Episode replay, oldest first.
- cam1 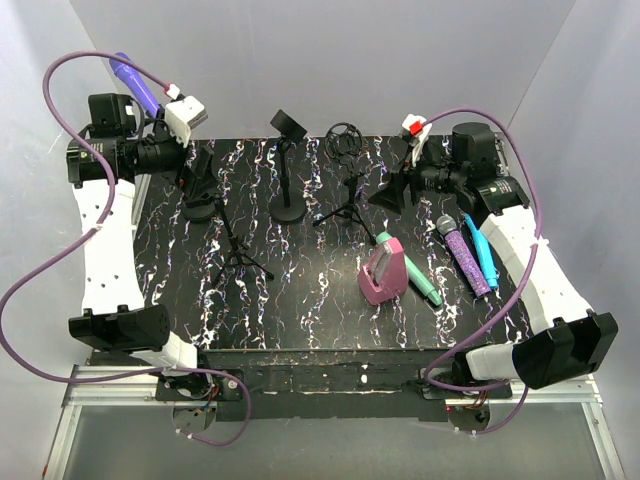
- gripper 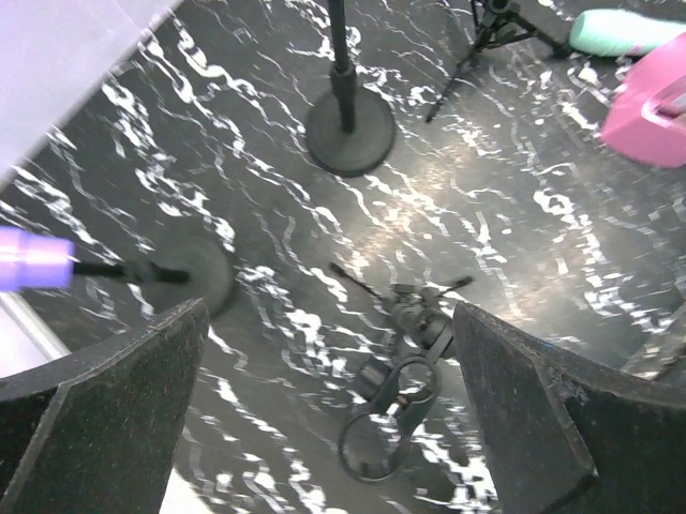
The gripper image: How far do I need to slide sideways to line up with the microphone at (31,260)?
left 14.4 centimetres
